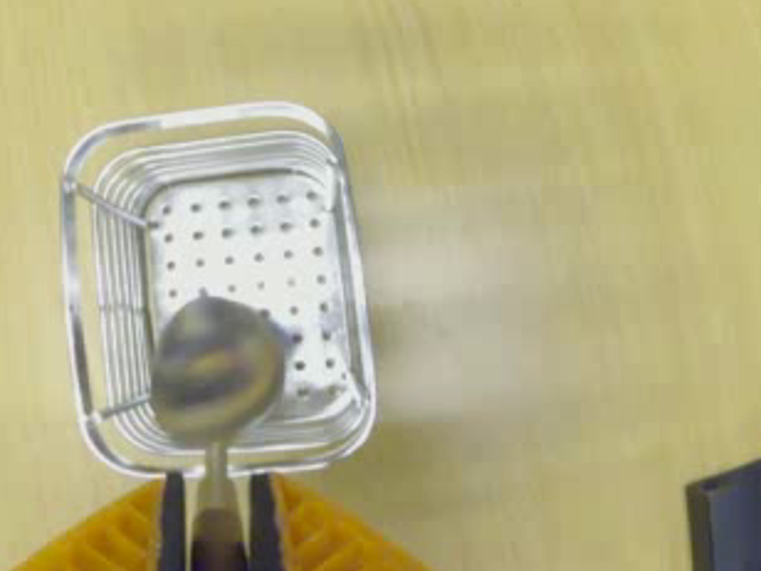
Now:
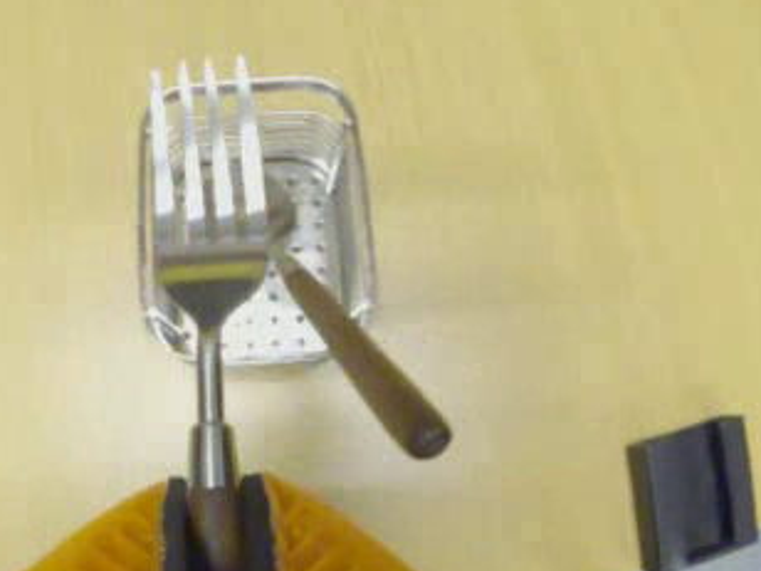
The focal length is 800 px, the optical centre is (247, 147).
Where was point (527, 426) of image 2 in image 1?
[573, 465]
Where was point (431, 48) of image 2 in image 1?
[450, 13]
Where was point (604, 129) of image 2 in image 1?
[663, 107]
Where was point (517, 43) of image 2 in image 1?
[555, 2]
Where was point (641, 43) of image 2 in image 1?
out of view
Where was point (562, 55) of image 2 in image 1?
[609, 15]
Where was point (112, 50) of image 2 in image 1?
[66, 38]
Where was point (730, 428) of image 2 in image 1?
out of view
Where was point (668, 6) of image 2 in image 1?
out of view
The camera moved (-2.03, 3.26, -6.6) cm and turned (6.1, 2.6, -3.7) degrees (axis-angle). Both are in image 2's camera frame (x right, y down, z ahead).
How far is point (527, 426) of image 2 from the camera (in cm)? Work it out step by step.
Same point in image 1: (573, 465)
Lens distortion: too large to triangulate
Depth ~ 30.7 cm
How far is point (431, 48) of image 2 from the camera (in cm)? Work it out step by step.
Same point in image 1: (450, 13)
Lens distortion: too large to triangulate
Depth ~ 38.2 cm
